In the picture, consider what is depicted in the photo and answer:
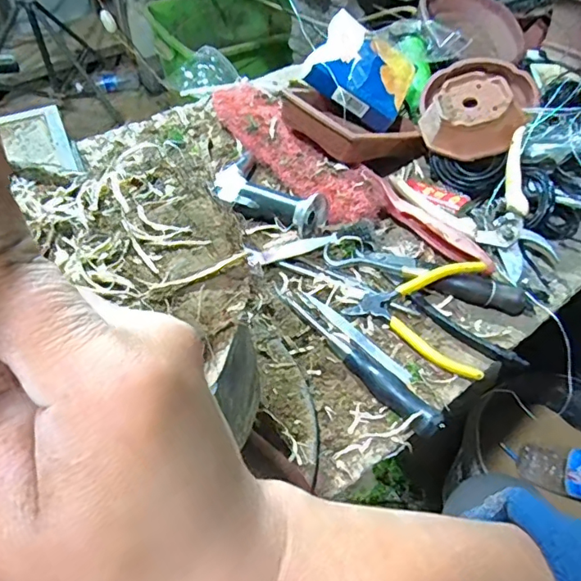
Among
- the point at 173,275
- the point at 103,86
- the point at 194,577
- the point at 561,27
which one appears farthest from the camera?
the point at 103,86

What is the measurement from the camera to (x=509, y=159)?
20.21 inches

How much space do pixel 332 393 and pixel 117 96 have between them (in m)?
1.708

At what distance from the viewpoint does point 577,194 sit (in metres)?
0.548

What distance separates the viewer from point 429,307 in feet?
1.461

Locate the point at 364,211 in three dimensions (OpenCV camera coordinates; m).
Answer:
(0.072, -0.078, 0.499)

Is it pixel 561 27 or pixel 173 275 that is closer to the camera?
pixel 173 275

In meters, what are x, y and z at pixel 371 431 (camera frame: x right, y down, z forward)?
(0.060, 0.105, 0.380)

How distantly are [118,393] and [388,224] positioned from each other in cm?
43.7

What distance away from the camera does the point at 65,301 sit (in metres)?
0.120

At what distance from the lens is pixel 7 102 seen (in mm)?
1631

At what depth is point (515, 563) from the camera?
194 millimetres

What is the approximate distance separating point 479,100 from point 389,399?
34.3cm

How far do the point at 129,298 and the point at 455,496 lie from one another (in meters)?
0.491

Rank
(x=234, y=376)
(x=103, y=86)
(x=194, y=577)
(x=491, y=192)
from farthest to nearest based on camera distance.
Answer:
(x=103, y=86) > (x=491, y=192) > (x=234, y=376) > (x=194, y=577)

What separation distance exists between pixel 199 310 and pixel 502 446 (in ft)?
2.617

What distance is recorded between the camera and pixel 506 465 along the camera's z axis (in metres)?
0.854

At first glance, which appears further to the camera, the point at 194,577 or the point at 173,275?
the point at 173,275

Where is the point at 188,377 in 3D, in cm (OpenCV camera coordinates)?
(-2.7, 2.2, 13.3)

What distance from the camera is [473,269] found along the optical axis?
1.448 ft

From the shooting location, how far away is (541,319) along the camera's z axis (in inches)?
17.92

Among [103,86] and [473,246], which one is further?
[103,86]

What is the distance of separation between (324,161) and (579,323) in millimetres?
846
